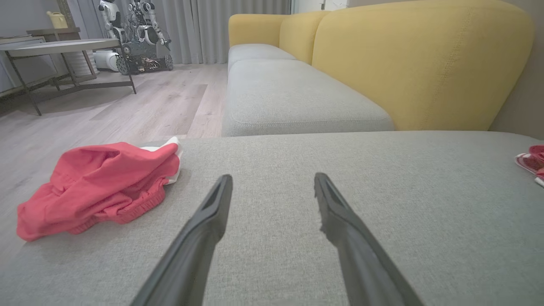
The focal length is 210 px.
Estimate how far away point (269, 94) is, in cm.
73.3
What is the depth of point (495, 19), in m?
0.497
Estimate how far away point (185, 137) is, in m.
1.232
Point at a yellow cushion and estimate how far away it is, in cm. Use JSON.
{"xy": [429, 54], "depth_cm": 59.0}
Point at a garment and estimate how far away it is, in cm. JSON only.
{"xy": [110, 177], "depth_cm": 23.9}
